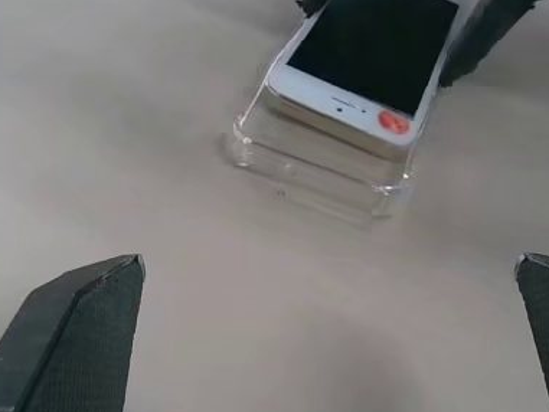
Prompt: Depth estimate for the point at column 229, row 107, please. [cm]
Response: 19.6 centimetres.

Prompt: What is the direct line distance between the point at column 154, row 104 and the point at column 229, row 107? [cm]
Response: 2.5 centimetres.

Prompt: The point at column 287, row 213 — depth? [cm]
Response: 16.8 centimetres.

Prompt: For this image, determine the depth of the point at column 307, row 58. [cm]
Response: 20.0 centimetres.

